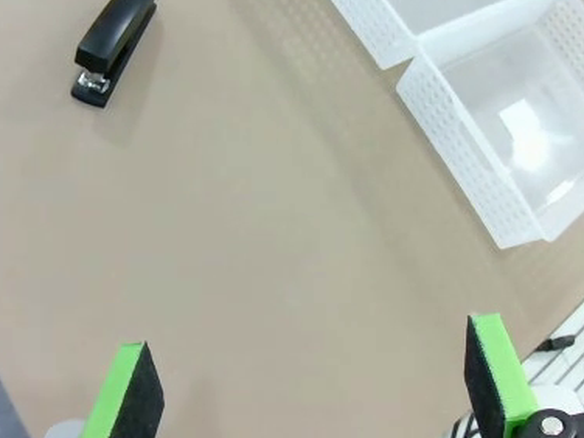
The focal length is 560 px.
**Next: depth of the spot at pixel (x=521, y=250) minus depth of the spot at pixel (x=79, y=387).
1: 35.3 centimeters
2: 23.6 centimeters
3: 52.8 centimeters
4: 15.8 centimeters**
4

**How far is the spot at pixel (x=263, y=435) from where the picture was taken?
1: 41.6 centimeters
2: 29.0 centimeters**
1

**Which of the spot at pixel (x=337, y=111) or the spot at pixel (x=109, y=257) is the shorter distance from the camera?
1: the spot at pixel (x=109, y=257)
2: the spot at pixel (x=337, y=111)**
1

**Tell me the distance between the camera and the spot at pixel (x=479, y=297).
1: 104.9 centimeters
2: 24.9 centimeters
3: 51.1 centimeters
4: 215.5 centimeters**
3

**Depth estimate for the spot at pixel (x=496, y=297), please.
1: 80.5 centimeters
2: 51.8 centimeters**
2

**I want to know how far the spot at pixel (x=521, y=250) is from the spot at pixel (x=337, y=111).
1: 15.4 centimeters
2: 35.7 centimeters
3: 54.5 centimeters
4: 23.4 centimeters**
4

